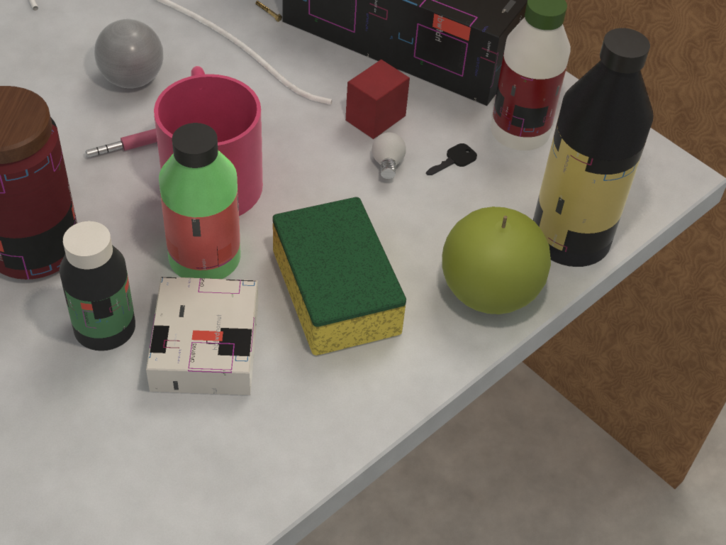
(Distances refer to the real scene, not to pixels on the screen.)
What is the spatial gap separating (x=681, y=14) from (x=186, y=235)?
694mm

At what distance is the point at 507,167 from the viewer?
3.041 feet

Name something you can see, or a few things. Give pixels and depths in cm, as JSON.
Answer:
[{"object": "sponge", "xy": [337, 275], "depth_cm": 79.3}]

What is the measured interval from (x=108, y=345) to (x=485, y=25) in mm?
397

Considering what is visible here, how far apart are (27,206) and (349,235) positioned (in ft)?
0.733

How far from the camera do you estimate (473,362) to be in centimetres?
80.0

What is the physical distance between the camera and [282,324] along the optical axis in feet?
2.668

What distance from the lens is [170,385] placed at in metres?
0.765

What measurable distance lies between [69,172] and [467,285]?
334 mm

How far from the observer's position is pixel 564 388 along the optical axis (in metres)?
1.784

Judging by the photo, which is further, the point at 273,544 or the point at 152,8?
the point at 152,8

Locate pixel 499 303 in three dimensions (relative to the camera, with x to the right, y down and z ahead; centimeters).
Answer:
(9.5, 2.1, 79.1)

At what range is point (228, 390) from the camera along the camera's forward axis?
76.9cm

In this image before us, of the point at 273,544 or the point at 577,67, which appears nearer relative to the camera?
the point at 273,544

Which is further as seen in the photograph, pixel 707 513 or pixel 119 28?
pixel 707 513

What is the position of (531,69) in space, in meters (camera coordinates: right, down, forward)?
(0.130, -0.156, 0.875)

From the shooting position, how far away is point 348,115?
94.4cm

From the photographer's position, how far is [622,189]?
0.805m
